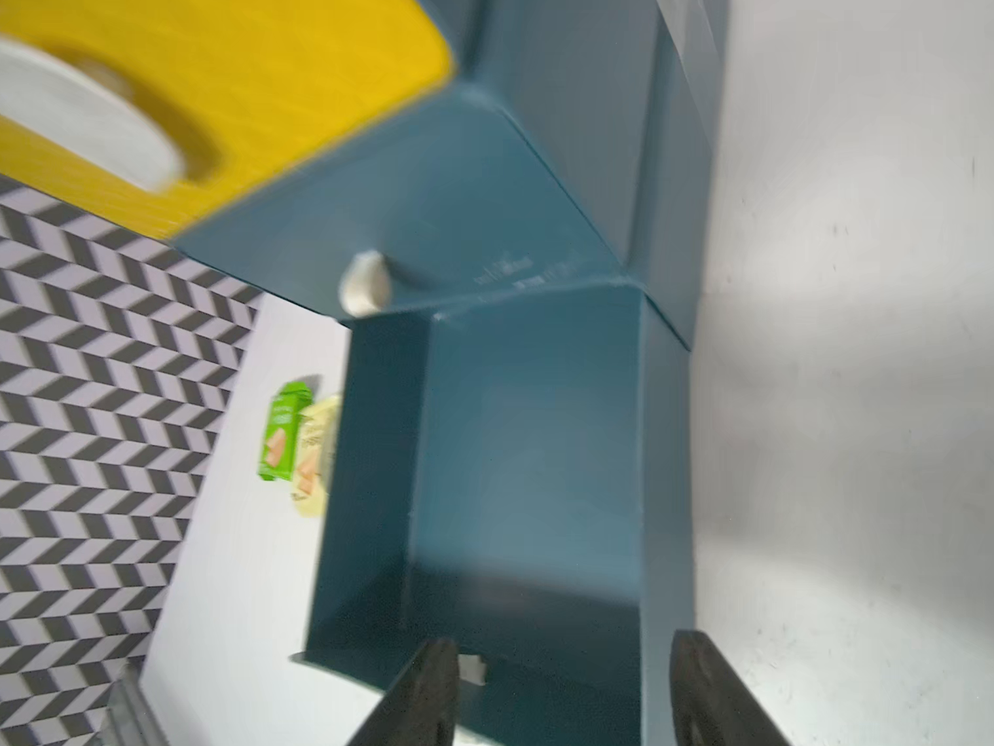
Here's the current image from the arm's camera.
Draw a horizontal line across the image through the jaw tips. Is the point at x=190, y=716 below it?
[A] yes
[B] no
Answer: A
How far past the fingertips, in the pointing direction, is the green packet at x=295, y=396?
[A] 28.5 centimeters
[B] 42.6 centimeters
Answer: A
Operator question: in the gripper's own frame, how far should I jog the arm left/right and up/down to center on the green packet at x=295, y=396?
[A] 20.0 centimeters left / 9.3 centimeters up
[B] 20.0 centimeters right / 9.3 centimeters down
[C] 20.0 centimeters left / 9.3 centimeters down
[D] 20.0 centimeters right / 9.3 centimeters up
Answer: C
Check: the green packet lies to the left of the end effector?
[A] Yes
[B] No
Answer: A
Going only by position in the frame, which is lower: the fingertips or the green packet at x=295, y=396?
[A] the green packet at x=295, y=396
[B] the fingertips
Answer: B
